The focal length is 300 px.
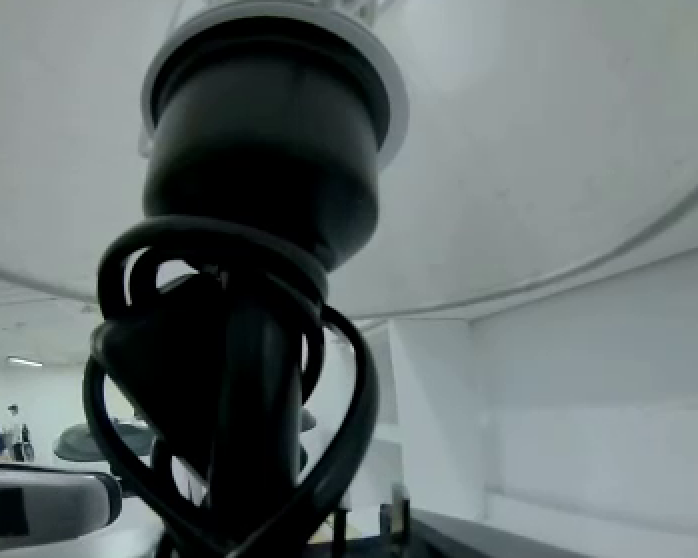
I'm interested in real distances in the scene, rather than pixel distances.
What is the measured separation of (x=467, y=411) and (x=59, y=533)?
0.737 m

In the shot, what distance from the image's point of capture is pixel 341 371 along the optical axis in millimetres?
851

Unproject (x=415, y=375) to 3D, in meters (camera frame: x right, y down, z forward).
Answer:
(0.143, 0.197, 0.608)

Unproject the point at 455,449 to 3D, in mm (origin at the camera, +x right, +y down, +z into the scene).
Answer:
(250, 369, 591)

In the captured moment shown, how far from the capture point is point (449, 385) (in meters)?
0.642

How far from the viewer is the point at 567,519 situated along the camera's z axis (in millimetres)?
403

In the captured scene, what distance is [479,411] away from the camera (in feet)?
2.166

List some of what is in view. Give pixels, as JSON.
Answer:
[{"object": "black socket", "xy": [271, 149]}]

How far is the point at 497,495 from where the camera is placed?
55.9 centimetres

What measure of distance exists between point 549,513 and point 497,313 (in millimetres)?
451

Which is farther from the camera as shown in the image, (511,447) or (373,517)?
(373,517)

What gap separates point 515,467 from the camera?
1.835ft

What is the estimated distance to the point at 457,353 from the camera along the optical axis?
27.01 inches

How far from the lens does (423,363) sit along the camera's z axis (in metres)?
0.629

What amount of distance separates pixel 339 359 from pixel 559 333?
573 millimetres

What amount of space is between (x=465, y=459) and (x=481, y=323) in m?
0.329
